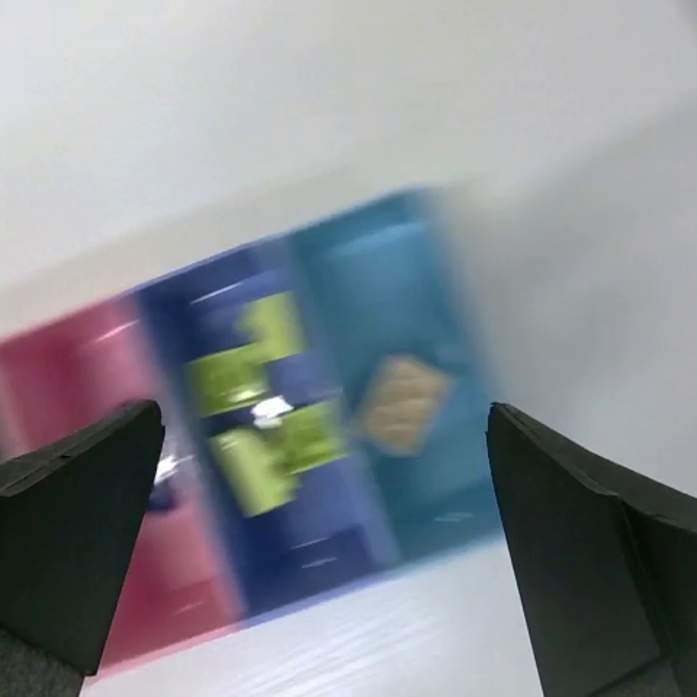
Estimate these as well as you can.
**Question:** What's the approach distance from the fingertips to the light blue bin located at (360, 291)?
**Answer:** 15.3 centimetres

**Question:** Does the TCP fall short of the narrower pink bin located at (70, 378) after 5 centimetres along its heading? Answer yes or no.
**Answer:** yes

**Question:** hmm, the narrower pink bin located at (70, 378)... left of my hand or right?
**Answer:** left

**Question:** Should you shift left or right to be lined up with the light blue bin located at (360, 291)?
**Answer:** right

